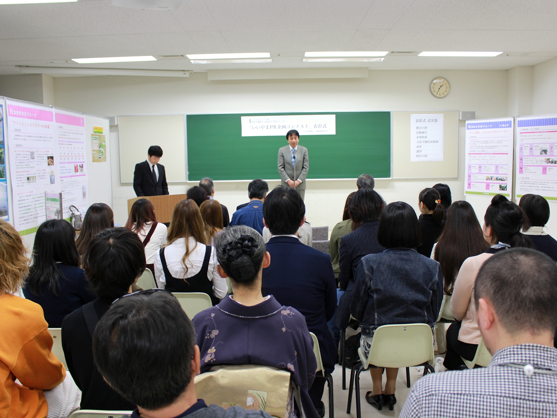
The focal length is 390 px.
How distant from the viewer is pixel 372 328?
2.03 meters

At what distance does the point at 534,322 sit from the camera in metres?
0.82

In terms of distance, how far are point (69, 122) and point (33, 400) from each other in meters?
4.74

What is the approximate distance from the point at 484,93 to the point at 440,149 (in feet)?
3.99

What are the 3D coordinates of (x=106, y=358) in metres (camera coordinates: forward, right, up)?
(0.77, -0.34, -0.29)

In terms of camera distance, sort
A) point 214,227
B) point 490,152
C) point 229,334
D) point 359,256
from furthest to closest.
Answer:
1. point 490,152
2. point 214,227
3. point 359,256
4. point 229,334

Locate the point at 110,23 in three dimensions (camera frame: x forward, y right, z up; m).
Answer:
(4.14, -1.78, 1.97)

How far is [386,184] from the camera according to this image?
6798 millimetres

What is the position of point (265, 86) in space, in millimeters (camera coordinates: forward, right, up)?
(6617, -216, 2094)

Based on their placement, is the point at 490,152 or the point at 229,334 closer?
the point at 229,334

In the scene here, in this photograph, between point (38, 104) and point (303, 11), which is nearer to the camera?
point (303, 11)

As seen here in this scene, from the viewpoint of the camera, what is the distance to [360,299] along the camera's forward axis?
200cm

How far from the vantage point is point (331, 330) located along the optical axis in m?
2.69

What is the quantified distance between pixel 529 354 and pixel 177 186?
653 centimetres

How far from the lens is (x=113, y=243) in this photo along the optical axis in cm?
147

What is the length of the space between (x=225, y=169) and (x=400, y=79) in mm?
3410

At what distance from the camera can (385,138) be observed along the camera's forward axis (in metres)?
6.66

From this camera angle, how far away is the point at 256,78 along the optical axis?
6.50 m

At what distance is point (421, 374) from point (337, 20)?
357 cm

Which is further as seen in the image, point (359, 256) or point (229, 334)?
point (359, 256)

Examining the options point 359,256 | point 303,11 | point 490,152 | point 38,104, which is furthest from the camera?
point 490,152

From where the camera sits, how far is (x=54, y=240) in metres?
1.99

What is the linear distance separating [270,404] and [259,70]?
6073mm
